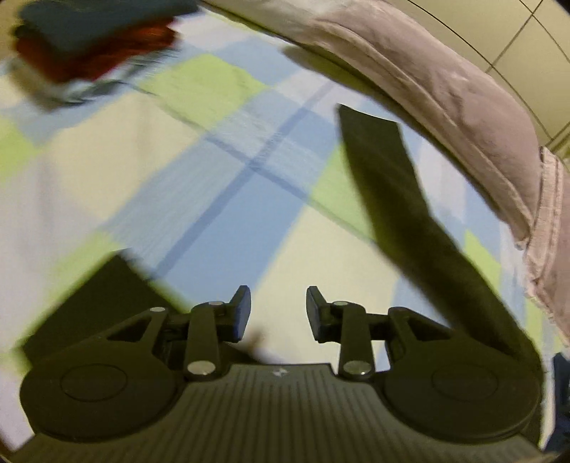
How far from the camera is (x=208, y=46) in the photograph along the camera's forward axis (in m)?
0.389

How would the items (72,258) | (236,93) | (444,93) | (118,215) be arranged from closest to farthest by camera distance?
(72,258), (118,215), (236,93), (444,93)

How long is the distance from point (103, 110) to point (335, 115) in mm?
346

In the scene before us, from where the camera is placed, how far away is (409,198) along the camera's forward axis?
0.337 m

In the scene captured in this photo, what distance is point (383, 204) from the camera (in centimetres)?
33.6

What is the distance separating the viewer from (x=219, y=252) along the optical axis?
0.229 meters

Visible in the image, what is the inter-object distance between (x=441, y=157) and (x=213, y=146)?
1.522 feet

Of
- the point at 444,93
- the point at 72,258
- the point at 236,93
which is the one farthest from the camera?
the point at 444,93

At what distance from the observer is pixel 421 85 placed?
414mm

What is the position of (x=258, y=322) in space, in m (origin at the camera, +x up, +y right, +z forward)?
(-0.079, -0.019, 0.212)

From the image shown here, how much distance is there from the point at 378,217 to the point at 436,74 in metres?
0.356

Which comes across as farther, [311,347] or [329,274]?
[329,274]

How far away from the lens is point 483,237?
422 millimetres

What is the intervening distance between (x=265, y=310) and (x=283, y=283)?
3.1cm

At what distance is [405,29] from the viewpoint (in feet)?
1.280

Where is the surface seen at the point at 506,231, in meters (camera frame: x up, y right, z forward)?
(-0.010, 0.547, 0.473)

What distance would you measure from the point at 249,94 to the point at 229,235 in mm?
235

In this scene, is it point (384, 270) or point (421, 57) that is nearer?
point (384, 270)

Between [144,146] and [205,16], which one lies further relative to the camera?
[205,16]

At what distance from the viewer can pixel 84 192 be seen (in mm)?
200

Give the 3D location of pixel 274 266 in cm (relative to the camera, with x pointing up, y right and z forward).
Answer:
(-3.7, -0.7, 24.3)

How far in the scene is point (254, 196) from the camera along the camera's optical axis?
0.273 meters

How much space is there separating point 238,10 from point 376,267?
0.634 metres
